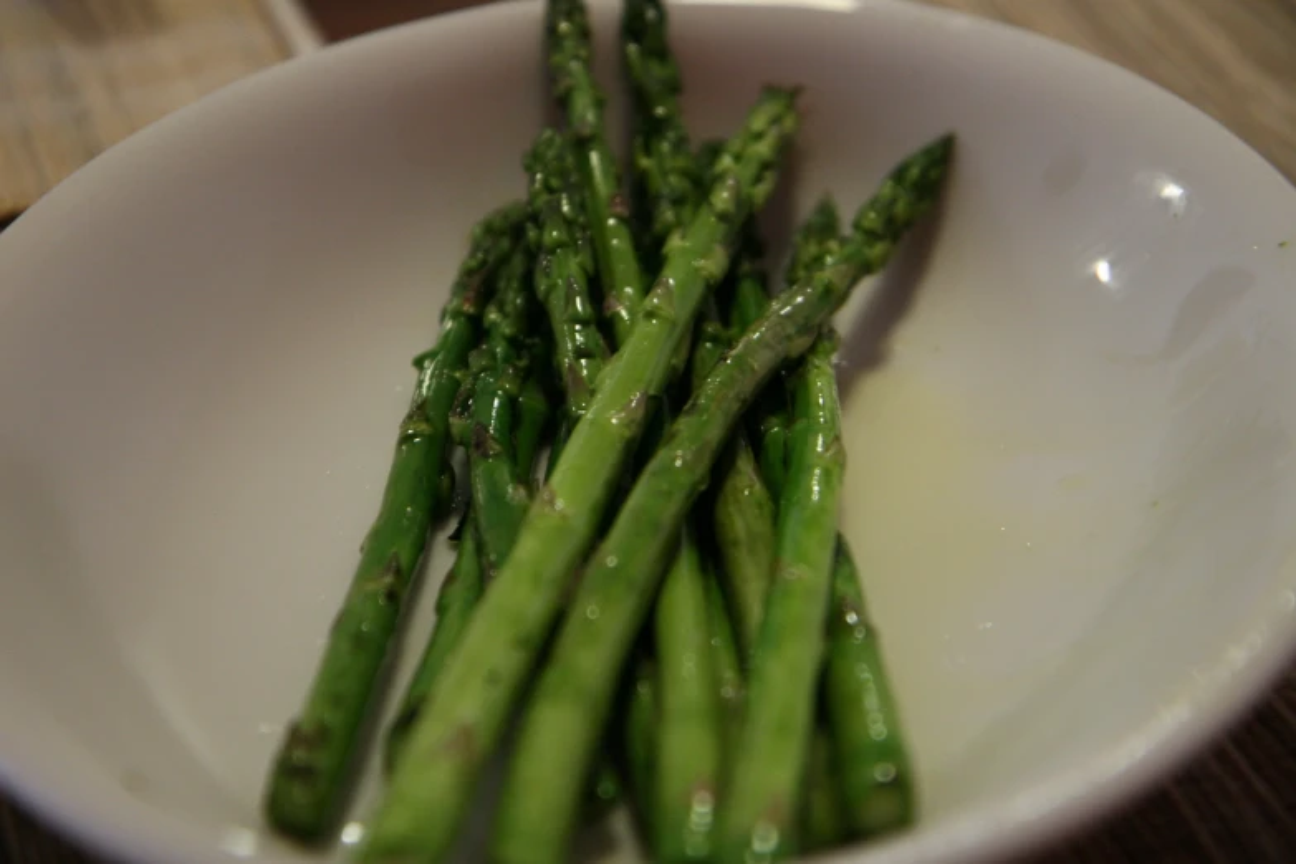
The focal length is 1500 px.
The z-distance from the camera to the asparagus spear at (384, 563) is 26.6 centimeters.
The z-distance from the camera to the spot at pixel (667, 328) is 28.6 centimeters.
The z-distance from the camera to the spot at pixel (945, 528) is 29.1 centimeters.
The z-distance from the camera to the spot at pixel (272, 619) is 28.0 centimeters.
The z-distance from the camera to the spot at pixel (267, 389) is 32.6 centimeters.
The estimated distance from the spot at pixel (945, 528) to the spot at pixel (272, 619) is 13.0 centimeters.
